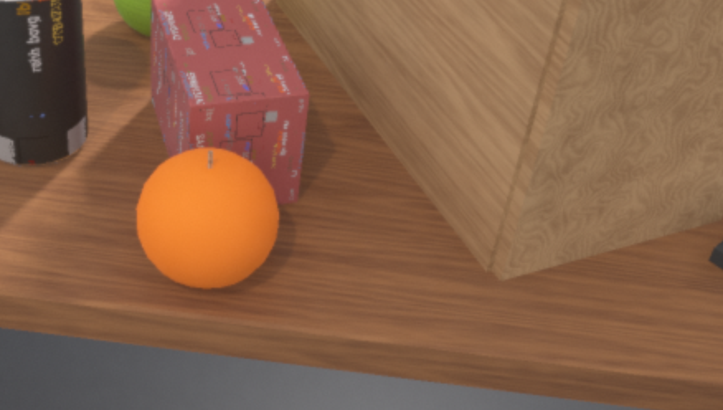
What distance is the box near <228, 81> from the camera at? Reply in plain English. 57.7 centimeters from the camera.
Tell me the distance between the camera and the can near <25, 50>. Reply in plain English. About 56.6 centimeters.
What is the distance between the camera and the spot at <685, 182>? Reply in plain English. The spot at <685, 182> sits about 62.2 centimeters away.
For this image, determine the depth of the spot at <621, 133>. Reply in plain English. I'd say 56.4 centimeters.
From where this photo was taken, how far away is the spot at <330, 100>? Reply in plain English. About 71.3 centimeters.
i need the depth for the spot at <682, 61>
Reply in plain English. It's roughly 54.8 centimeters from the lens.
Now determine: the spot at <103, 61> or the spot at <507, 90>, which is farther from the camera? Reply in plain English. The spot at <103, 61> is further.
